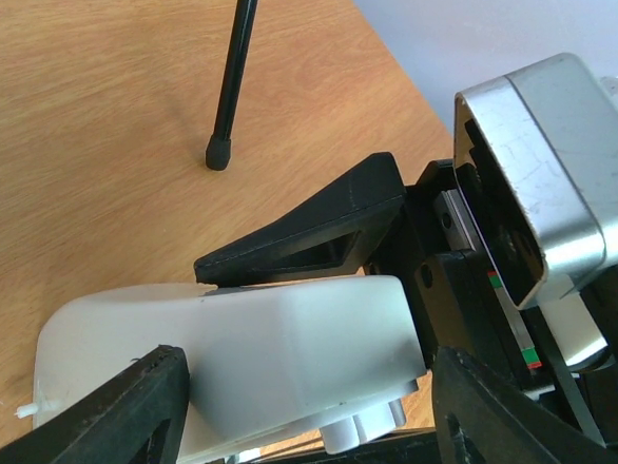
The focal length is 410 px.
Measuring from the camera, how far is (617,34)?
0.465 m

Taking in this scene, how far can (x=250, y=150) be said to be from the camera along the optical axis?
352mm

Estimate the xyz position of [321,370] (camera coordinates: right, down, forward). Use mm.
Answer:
(3, 29, 86)

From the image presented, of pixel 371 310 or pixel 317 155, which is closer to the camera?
pixel 371 310

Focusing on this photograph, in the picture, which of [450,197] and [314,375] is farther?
[450,197]

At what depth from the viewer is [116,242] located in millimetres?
259

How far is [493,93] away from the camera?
0.093m

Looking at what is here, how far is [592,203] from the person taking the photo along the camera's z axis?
2.84 inches

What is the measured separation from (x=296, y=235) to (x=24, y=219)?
187mm

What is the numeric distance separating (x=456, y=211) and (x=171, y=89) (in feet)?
0.889

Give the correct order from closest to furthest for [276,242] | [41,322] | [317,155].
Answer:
[276,242] → [41,322] → [317,155]

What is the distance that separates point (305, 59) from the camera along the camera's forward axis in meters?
0.447

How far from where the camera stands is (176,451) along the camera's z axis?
0.284 ft

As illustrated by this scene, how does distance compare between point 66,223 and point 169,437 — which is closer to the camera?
point 169,437

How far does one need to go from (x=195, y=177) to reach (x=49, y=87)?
11.1cm

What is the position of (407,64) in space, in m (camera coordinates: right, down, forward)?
(0.145, -0.246, 0.601)

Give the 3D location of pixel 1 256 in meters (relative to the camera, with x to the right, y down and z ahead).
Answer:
(-0.166, 0.013, 0.221)

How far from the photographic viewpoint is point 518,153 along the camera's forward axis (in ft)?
0.270

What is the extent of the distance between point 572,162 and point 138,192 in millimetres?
263

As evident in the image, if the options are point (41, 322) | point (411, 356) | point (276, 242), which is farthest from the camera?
point (41, 322)

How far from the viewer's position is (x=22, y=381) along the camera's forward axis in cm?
20.8

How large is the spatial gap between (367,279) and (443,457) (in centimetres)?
3.9

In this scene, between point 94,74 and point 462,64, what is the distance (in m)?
0.472
